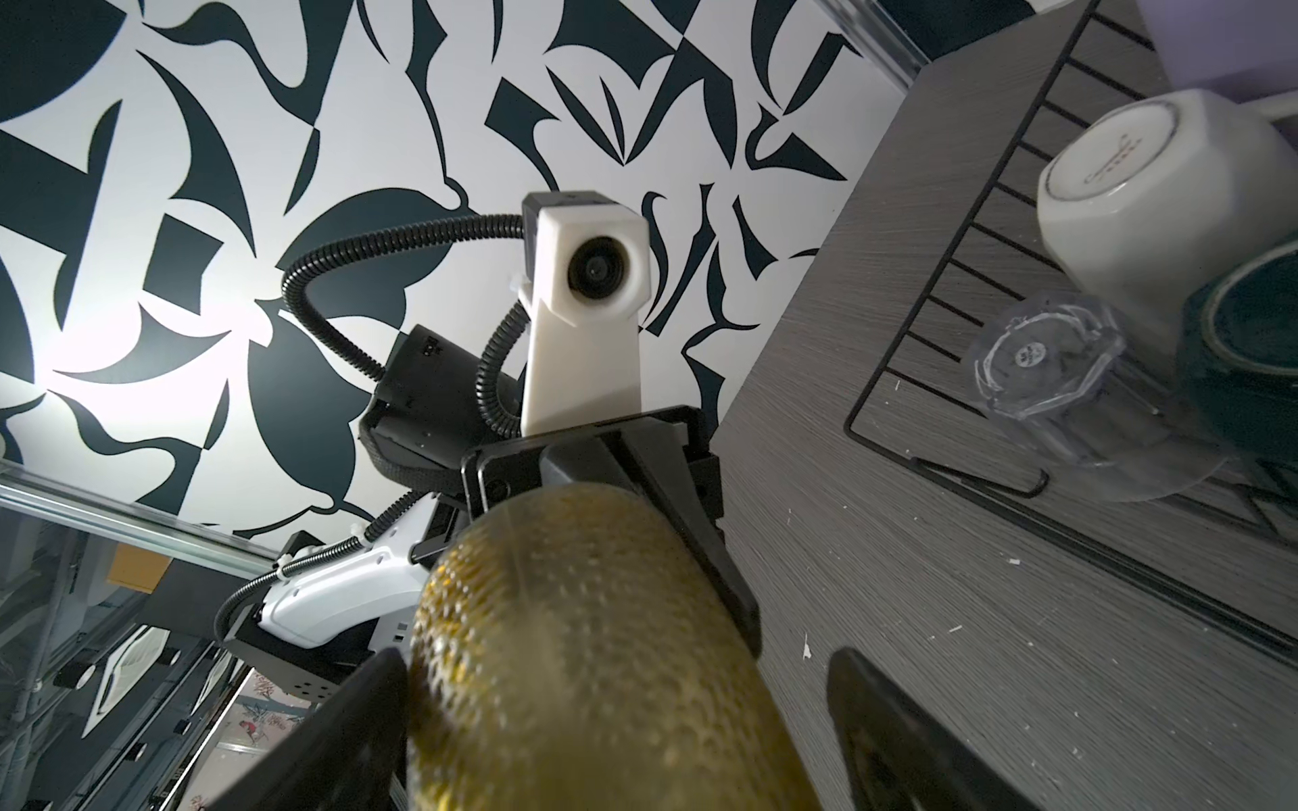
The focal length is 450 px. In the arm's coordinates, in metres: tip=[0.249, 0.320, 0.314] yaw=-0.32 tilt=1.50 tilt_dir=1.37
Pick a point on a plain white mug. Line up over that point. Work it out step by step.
Plain white mug: pixel (1129, 201)
Where the gripper would land: below the picture
Gap right in the picture ≈ 0.159 m
Gap up in the picture ≈ 0.160 m
Picture right, in the arm's axes = (cos(yaw), sin(yaw)) = (cos(-0.32), sin(-0.32)) = (0.949, -0.315)
Picture up, in the arm's axes = (-sin(yaw), cos(yaw)) = (0.315, 0.949)
Move = gap right · picture right + gap up · picture up = 0.159 · (0.949, -0.315) + 0.160 · (0.315, 0.949) = (0.201, 0.102) m
Target = tip + move = (0.249, 0.320) + (0.201, 0.102) = (0.450, 0.422) m
Length of the move = √(0.201² + 0.102²) = 0.225 m
Lined up to begin with (within 0.02 m)? 0.225 ≥ 0.02, so no
